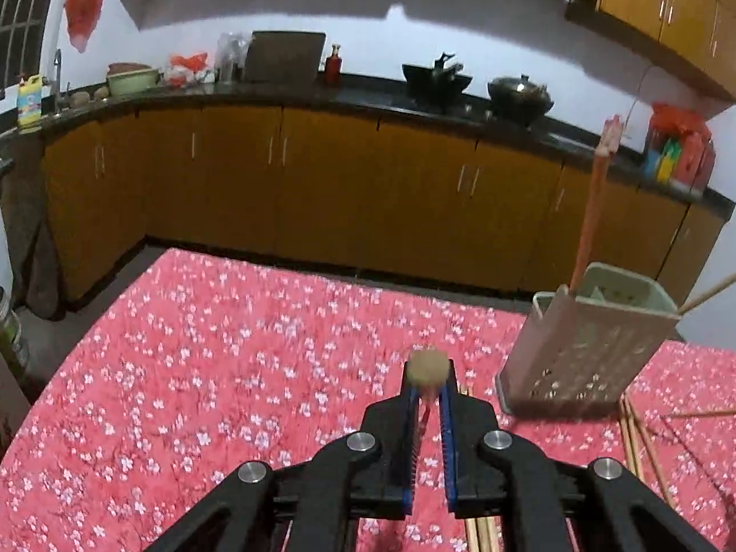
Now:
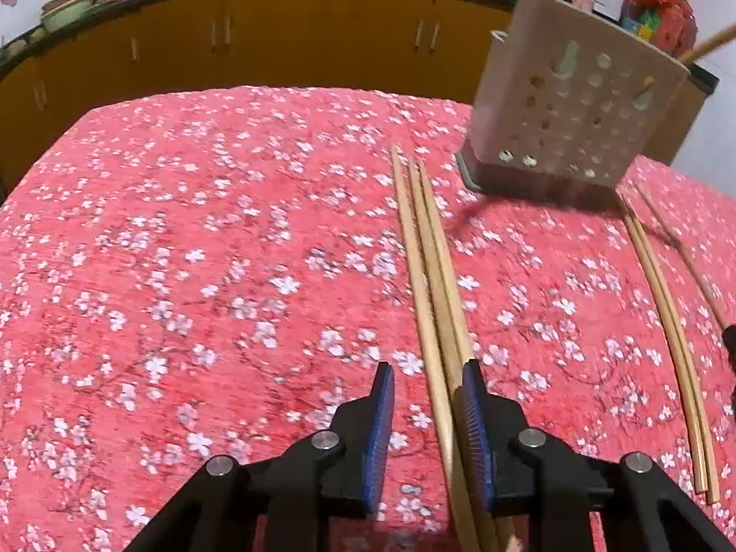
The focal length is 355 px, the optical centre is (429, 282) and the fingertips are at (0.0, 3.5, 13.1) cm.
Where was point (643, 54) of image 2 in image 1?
[644, 319]
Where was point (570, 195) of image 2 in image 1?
[579, 410]
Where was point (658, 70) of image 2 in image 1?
[655, 326]
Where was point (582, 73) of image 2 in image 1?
[596, 341]
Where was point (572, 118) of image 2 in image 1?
[586, 367]
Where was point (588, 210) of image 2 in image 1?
[592, 419]
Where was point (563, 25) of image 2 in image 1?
[585, 317]
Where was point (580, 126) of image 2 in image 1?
[591, 370]
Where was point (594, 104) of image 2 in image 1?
[603, 357]
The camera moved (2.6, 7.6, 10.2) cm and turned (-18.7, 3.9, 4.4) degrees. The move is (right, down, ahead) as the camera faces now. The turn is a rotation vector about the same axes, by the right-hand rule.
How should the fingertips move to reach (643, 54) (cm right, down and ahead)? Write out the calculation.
Same point in image 1: (644, 319)
Lens distortion: too large to triangulate
Estimated depth ≈ 15.7 cm
Right of the camera ≈ 13.5 cm
Down from the camera ≈ -14.3 cm
From the fingertips = (right, down, depth) − fingertips = (13.5, -14.3, 15.7) − (0.0, 3.5, 13.1) = (13.5, -17.8, 2.6) cm
Between the fingers? no
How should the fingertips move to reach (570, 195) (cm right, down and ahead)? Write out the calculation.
Same point in image 1: (579, 410)
Lens distortion: too large to triangulate
Estimated depth ≈ 25.4 cm
Right of the camera ≈ 11.0 cm
Down from the camera ≈ -6.8 cm
From the fingertips = (right, down, depth) − fingertips = (11.0, -6.8, 25.4) − (0.0, 3.5, 13.1) = (11.0, -10.3, 12.3) cm
Between the fingers? no
